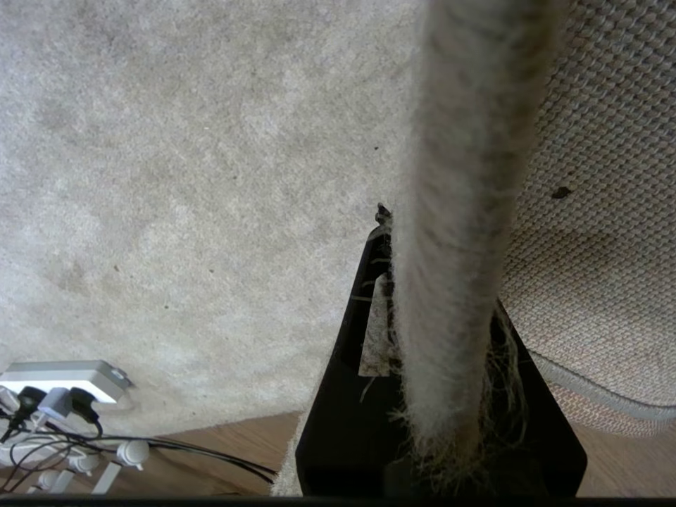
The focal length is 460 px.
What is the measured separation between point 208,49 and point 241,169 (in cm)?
7.9

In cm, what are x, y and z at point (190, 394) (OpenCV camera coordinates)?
(-18.7, 18.0, 59.9)

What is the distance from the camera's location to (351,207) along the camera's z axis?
12.37 inches

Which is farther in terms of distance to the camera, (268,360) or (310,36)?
(268,360)

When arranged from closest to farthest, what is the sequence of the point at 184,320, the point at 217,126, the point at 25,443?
the point at 217,126 → the point at 184,320 → the point at 25,443

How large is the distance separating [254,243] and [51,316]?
317 millimetres

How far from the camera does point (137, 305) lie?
47.3cm

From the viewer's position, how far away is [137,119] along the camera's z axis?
0.309 meters

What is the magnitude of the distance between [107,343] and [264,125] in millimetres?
389

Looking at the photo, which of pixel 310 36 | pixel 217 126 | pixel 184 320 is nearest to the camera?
pixel 310 36

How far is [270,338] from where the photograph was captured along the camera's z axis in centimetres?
45.6

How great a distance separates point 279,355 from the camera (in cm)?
47.6

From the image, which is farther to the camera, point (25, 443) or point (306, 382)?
point (25, 443)

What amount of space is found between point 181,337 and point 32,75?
0.920 feet

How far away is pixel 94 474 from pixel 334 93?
2.899 ft

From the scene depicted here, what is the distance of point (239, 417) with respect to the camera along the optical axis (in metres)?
0.616

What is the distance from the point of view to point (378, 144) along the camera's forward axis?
27.4 cm

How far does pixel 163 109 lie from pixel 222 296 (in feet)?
0.596

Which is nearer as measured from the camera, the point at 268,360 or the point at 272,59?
the point at 272,59

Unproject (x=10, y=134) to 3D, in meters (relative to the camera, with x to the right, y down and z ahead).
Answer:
(-0.237, -0.086, 0.351)

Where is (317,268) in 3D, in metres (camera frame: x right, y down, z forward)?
(-0.015, 0.012, 0.366)

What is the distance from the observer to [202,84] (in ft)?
0.912

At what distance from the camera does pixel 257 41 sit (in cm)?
25.1
